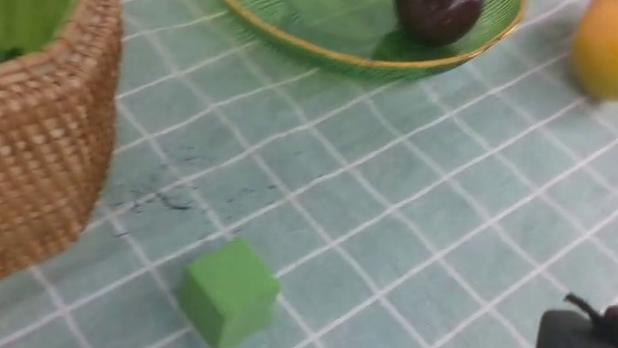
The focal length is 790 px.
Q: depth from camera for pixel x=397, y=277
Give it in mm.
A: 433 mm.
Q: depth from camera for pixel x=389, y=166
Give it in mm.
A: 489 mm.
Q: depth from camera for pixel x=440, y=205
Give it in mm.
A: 475 mm.
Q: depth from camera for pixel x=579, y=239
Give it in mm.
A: 478 mm.
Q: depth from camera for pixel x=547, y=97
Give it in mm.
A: 562 mm.
